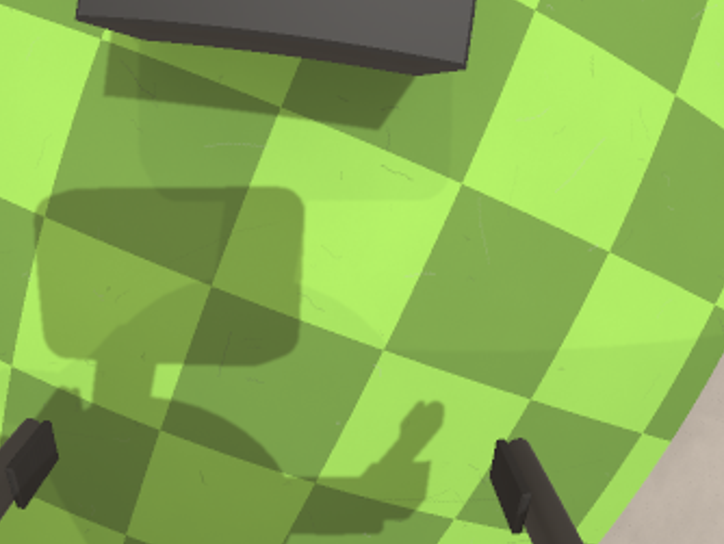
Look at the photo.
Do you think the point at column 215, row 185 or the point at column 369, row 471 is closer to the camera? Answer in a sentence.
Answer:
The point at column 215, row 185 sits closer.
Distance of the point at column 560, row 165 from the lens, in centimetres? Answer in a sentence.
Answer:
The depth is 13 cm.
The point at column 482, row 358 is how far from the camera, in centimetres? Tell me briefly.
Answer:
15 cm from the camera.
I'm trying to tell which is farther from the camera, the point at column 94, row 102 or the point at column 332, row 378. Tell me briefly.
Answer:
The point at column 332, row 378, I'd say.
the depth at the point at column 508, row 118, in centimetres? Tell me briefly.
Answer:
Around 13 cm.
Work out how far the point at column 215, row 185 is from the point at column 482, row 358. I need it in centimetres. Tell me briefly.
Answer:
Roughly 8 cm in a straight line.
